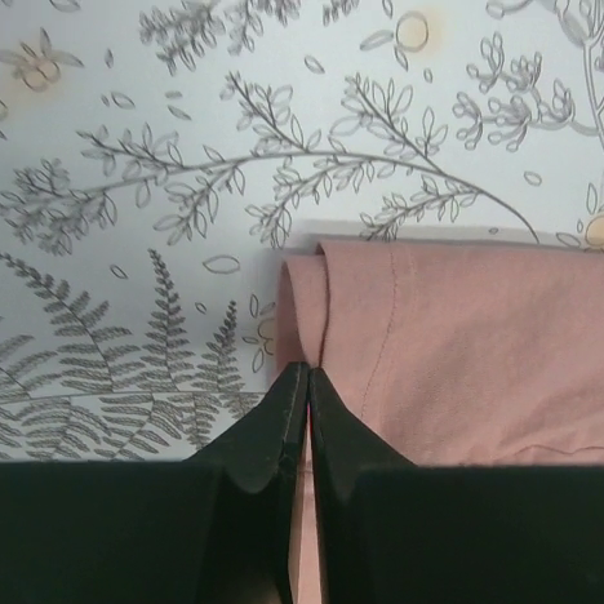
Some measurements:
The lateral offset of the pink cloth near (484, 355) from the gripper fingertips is 6.1 centimetres right.
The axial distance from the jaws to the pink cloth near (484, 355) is 1.9 centimetres.
